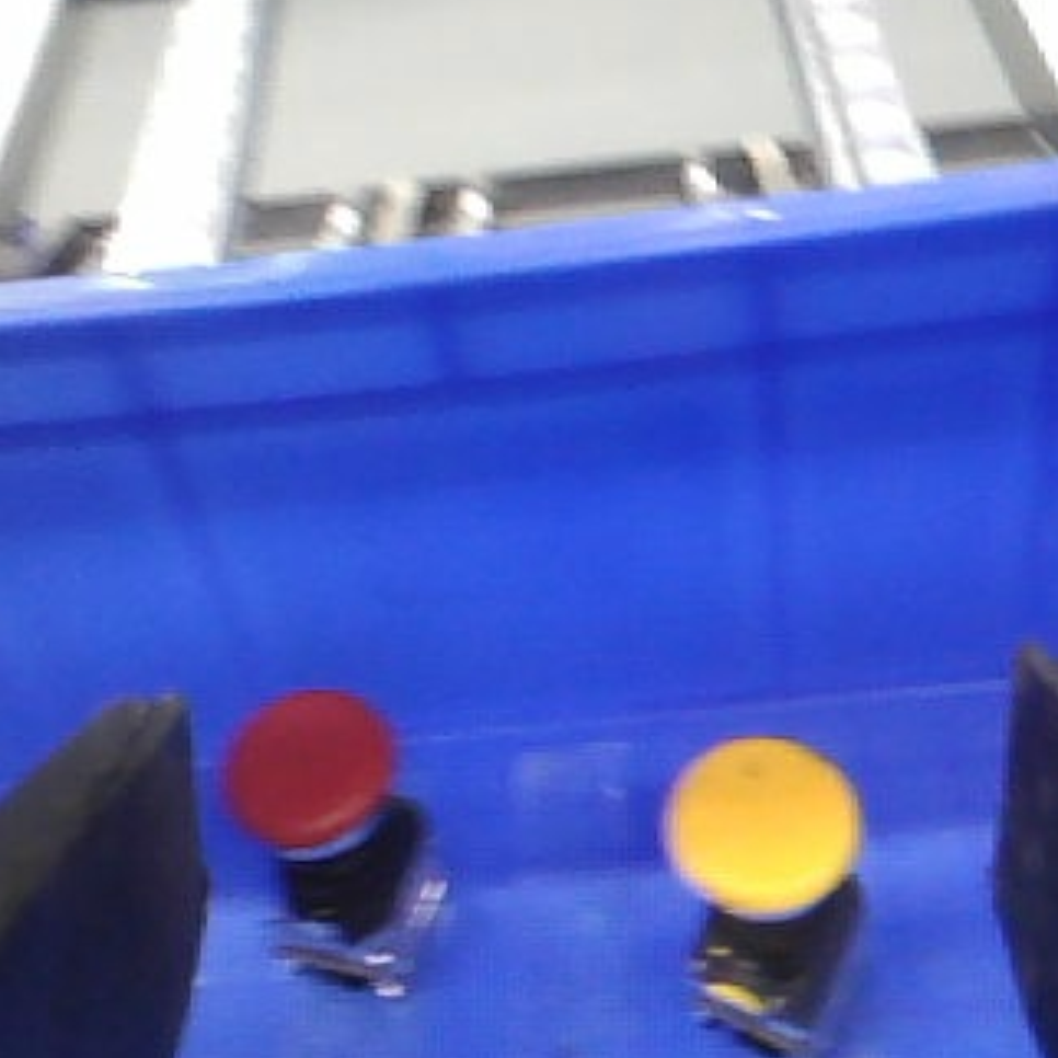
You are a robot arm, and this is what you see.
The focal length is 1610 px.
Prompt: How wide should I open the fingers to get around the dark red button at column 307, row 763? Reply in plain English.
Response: To fit around the dark red button at column 307, row 763, the fingers should spread 3.7 cm.

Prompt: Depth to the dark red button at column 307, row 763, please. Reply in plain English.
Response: Along the camera's viewing axis, the dark red button at column 307, row 763 is 35.6 cm out.

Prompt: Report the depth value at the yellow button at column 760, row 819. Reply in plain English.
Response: Relative to the camera, the yellow button at column 760, row 819 sits at a depth of 33.2 cm.

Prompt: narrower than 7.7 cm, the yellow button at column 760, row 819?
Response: yes

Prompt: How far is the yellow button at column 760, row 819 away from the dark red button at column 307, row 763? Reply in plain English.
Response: The straight-line distance between the yellow button at column 760, row 819 and the dark red button at column 307, row 763 is 10.0 cm.

